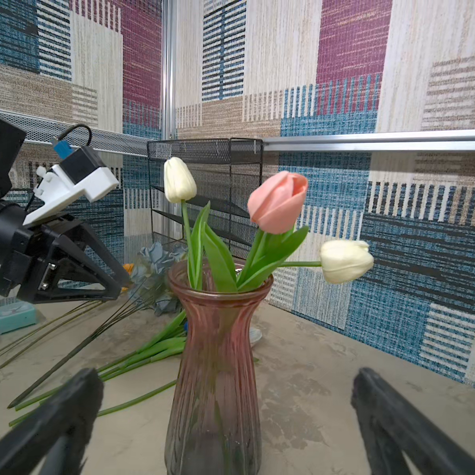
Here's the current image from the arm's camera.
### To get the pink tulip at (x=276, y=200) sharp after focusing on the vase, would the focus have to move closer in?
Yes

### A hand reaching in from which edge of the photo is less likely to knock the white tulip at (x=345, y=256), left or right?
Left

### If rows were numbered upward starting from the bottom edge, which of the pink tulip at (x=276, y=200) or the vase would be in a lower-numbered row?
The vase

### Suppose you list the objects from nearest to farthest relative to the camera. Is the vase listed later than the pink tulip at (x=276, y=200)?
Yes

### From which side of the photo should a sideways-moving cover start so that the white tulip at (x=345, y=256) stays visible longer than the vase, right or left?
Left

